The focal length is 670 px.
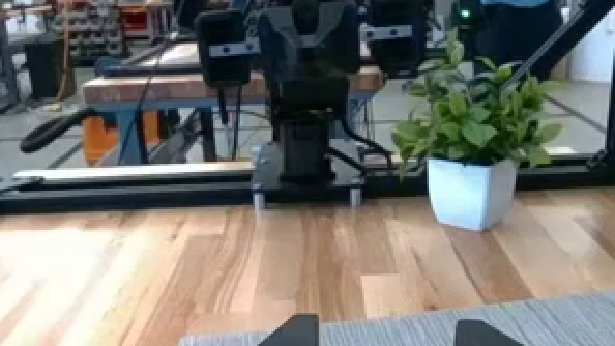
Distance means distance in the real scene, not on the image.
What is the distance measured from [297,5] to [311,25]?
0.075 ft

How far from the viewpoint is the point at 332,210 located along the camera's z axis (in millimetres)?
693

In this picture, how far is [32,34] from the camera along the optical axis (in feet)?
14.86

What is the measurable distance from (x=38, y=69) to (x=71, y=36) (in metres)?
0.39

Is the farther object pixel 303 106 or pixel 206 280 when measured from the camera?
pixel 303 106

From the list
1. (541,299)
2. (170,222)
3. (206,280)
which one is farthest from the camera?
(170,222)

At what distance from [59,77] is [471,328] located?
4813mm

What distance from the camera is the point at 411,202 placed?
707 mm

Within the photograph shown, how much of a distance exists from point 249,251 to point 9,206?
1.040ft

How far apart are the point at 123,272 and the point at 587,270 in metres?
0.39

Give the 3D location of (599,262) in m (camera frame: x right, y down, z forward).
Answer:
(0.243, 0.074, 0.541)

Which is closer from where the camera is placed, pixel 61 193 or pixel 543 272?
pixel 543 272

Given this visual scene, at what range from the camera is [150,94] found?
1865 millimetres

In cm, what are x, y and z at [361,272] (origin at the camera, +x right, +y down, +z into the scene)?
(4.5, 8.2, 54.6)

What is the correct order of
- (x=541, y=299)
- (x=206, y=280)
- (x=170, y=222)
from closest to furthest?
(x=541, y=299)
(x=206, y=280)
(x=170, y=222)

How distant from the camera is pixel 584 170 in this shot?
0.72m

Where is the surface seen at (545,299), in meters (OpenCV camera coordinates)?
(0.177, 0.094, 0.483)

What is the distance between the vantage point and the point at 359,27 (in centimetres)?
56.7

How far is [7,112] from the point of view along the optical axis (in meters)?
5.05

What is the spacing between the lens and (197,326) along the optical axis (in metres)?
0.48

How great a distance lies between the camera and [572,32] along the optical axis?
749 mm

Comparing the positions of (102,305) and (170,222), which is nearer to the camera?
(102,305)

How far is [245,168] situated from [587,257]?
1.336 feet
